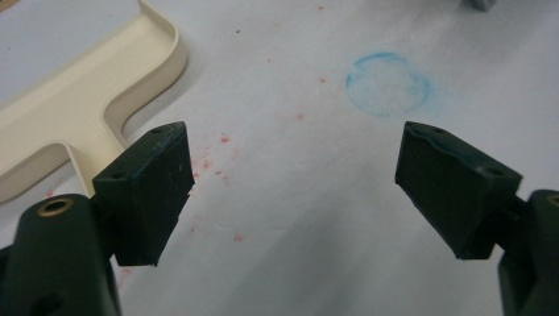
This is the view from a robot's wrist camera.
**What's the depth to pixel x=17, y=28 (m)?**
About 0.284 metres.

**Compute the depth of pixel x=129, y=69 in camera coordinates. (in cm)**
21.6 centimetres or so.

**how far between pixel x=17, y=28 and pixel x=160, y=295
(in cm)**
I get 32.1 centimetres.

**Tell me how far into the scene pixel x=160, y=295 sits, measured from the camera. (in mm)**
Close to 131 millimetres.

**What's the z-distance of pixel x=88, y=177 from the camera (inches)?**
Maybe 6.0 inches.

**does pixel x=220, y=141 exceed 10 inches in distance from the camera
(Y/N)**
N.

